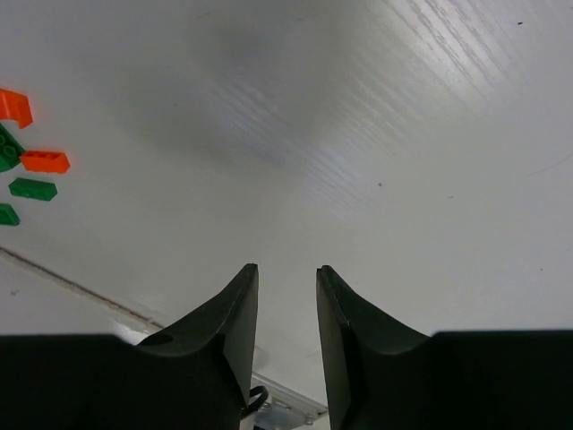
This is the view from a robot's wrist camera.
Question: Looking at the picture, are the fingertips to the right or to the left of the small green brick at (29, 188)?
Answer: right

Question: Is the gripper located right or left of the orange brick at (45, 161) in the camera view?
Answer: right

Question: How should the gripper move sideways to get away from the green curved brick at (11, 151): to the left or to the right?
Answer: right

